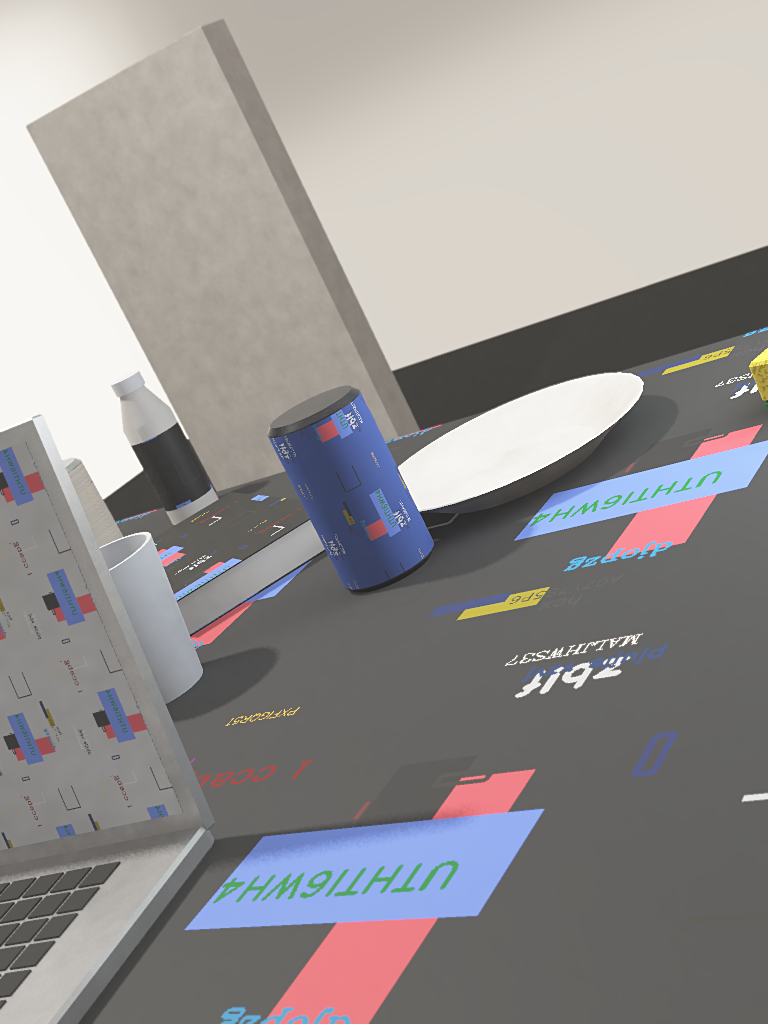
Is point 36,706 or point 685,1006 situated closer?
point 685,1006

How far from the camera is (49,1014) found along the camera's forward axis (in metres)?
0.604

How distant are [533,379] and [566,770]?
4717 mm

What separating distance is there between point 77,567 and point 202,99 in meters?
3.435

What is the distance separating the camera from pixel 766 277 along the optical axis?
16.767ft

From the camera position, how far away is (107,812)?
2.398 feet

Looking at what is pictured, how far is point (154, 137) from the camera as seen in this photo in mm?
4053

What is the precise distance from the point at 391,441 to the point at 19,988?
2.439ft

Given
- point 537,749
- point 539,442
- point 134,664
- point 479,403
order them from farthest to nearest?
1. point 479,403
2. point 539,442
3. point 134,664
4. point 537,749

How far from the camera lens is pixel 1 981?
649mm

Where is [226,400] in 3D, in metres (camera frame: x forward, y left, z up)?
(4.372, 0.467, 0.330)

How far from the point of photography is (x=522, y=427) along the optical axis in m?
1.118

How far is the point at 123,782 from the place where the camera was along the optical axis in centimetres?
72.0

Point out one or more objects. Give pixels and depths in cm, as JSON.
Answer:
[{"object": "book", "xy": [234, 553], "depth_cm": 108.5}, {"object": "plate", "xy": [518, 445], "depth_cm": 109.8}]

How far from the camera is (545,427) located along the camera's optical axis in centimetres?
110.3

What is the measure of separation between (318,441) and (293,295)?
3.216 metres

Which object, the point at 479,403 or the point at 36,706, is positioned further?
the point at 479,403

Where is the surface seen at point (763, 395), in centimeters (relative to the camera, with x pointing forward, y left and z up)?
(92.2, -23.7, 7.3)
